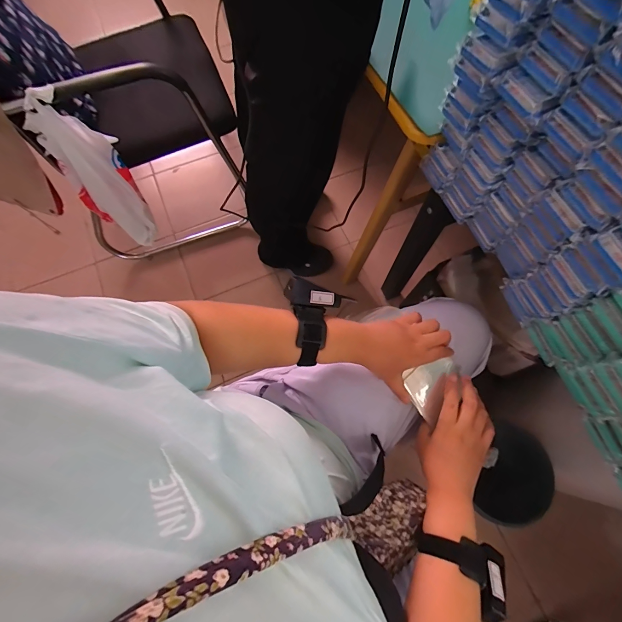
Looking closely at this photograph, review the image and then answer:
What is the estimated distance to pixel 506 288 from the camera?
45.8cm

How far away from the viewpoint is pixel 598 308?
347mm

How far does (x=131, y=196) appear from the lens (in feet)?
3.396

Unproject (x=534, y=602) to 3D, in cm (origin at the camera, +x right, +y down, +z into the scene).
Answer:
(63.9, 83.2, 92.5)

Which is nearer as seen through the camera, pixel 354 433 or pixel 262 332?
pixel 262 332

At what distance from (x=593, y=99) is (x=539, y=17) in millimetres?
95

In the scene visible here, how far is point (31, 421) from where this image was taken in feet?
0.400

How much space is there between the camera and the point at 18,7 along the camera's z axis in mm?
1028

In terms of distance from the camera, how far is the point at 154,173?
6.214ft

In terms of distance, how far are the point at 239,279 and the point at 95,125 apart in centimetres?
81.9

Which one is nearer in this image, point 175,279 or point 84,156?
point 84,156

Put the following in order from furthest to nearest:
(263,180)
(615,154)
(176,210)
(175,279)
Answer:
(176,210) > (175,279) > (263,180) > (615,154)

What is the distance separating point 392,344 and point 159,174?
1981 millimetres

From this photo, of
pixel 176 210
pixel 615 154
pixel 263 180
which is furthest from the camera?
pixel 176 210

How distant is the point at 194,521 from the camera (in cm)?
15.8

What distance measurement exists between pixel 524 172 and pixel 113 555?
1.641 feet

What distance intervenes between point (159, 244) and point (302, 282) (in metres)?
1.368

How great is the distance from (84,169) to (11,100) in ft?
0.774

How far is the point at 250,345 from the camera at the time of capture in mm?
388

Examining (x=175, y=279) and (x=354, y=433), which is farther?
(x=175, y=279)

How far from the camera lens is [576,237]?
12.87 inches

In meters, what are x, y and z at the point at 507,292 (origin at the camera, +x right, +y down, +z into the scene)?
(0.277, -0.026, 0.457)

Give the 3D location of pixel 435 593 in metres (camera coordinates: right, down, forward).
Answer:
(0.131, 0.297, 0.340)
